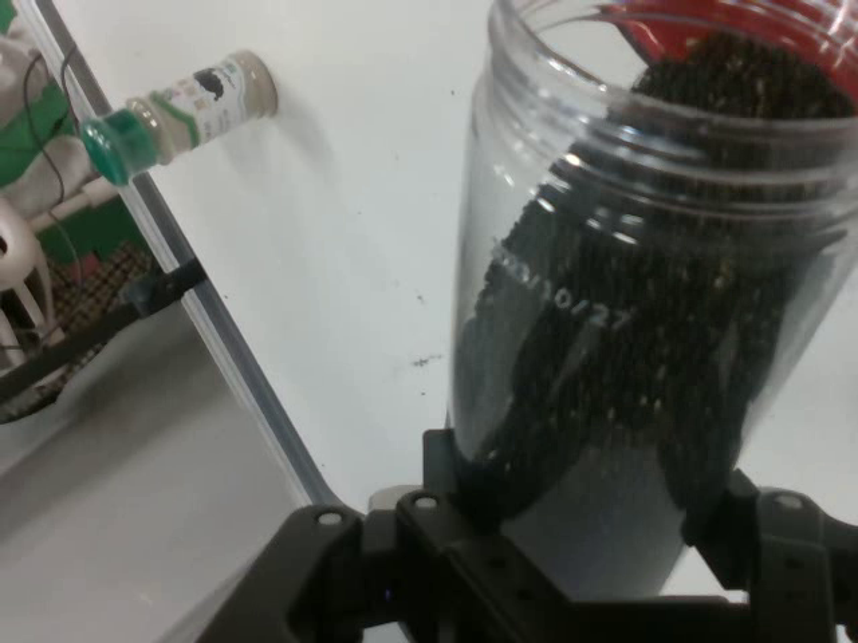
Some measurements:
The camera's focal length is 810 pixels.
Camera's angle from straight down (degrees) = 61
